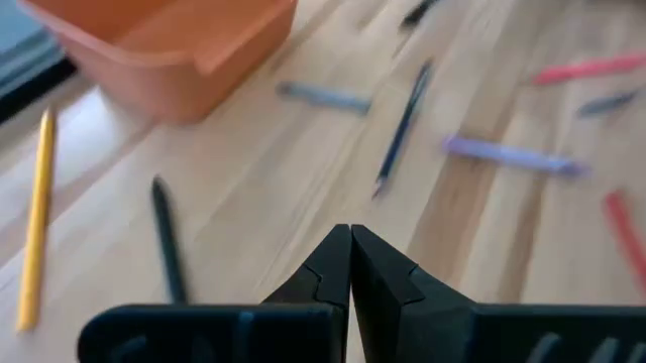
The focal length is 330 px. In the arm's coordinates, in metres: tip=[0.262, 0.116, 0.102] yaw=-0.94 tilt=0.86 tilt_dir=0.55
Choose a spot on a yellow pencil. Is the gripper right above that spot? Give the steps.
Yellow pencil: pixel (34, 246)
Spot straight below the gripper: (324, 303)
Gap right in the picture ≈ -0.190 m
Gap up in the picture ≈ 0.030 m
Picture right, in the arm's axes = (cos(yaw), sin(yaw)) = (cos(-0.94), sin(-0.94)) = (0.590, -0.808)
Picture up, in the arm's axes = (-sin(yaw), cos(yaw)) = (0.808, 0.590)
Move = gap right · picture right + gap up · picture up = -0.190 · (0.590, -0.808) + 0.030 · (0.808, 0.590) = (-0.088, 0.171) m
New position = tip + move = (0.262, 0.116) + (-0.088, 0.171) = (0.174, 0.287) m
Length of the move = √((-0.088)² + 0.171²) = 0.192 m
Lined up (within 0.02 m)? 0.192 ≥ 0.02, so no
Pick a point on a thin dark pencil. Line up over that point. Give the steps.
Thin dark pencil: pixel (422, 81)
Spot straight below the gripper: (324, 303)
Gap right in the picture ≈ 0.099 m
Gap up in the picture ≈ 0.216 m
Picture right, in the arm's axes = (cos(yaw), sin(yaw)) = (cos(-0.94), sin(-0.94)) = (0.590, -0.808)
Picture up, in the arm's axes = (-sin(yaw), cos(yaw)) = (0.808, 0.590)
Move = gap right · picture right + gap up · picture up = 0.099 · (0.590, -0.808) + 0.216 · (0.808, 0.590) = (0.233, 0.047) m
New position = tip + move = (0.262, 0.116) + (0.233, 0.047) = (0.495, 0.163) m
Length of the move = √(0.233² + 0.047²) = 0.238 m
Already lined up (within 0.02 m)? 0.238 ≥ 0.02, so no
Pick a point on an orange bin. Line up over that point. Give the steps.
Orange bin: pixel (153, 34)
Spot straight below the gripper: (324, 303)
Gap right in the picture ≈ -0.167 m
Gap up in the picture ≈ 0.242 m
Picture right, in the arm's axes = (cos(yaw), sin(yaw)) = (cos(-0.94), sin(-0.94)) = (0.590, -0.808)
Picture up, in the arm's axes = (-sin(yaw), cos(yaw)) = (0.808, 0.590)
Move = gap right · picture right + gap up · picture up = -0.167 · (0.590, -0.808) + 0.242 · (0.808, 0.590) = (0.097, 0.278) m
New position = tip + move = (0.262, 0.116) + (0.097, 0.278) = (0.359, 0.394) m
Length of the move = √(0.097² + 0.278²) = 0.294 m
Already lined up (within 0.02 m)? 0.294 ≥ 0.02, so no
